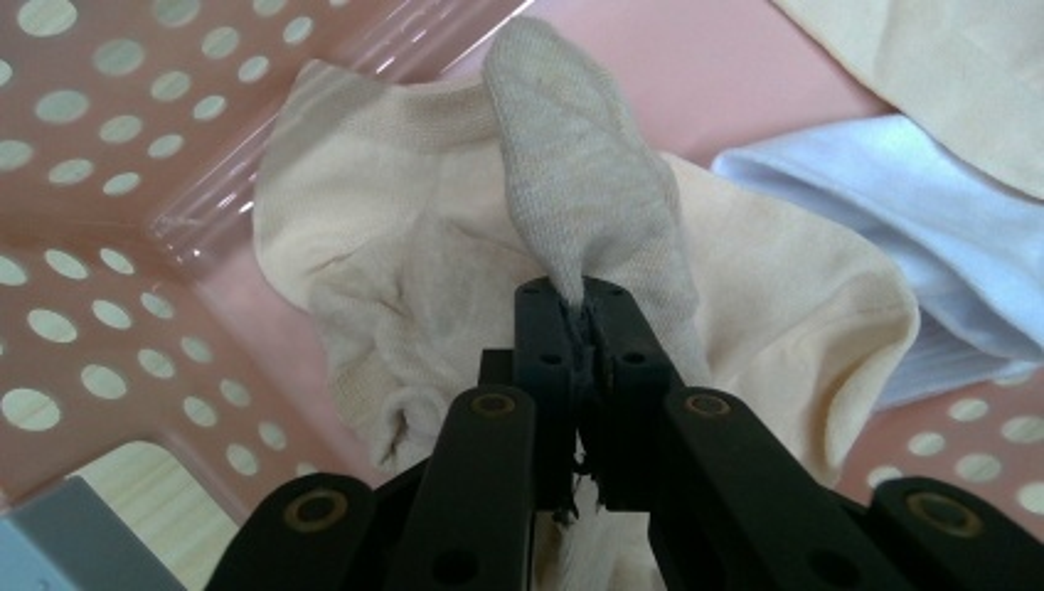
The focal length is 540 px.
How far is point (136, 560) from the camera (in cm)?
9.1
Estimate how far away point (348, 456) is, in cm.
16.2
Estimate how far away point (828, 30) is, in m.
0.158
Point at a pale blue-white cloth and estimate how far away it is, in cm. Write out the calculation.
Location: (865, 171)
Endpoints: (834, 123), (1009, 373)
Size in pixels = sqrt((1009 - 834)^2 + (373 - 123)^2) = 305 px
Physical size: about 8.4 cm
Depth = focal length * physical size / size in pixels = 540 * 8.4 / 305 = 14.9 cm
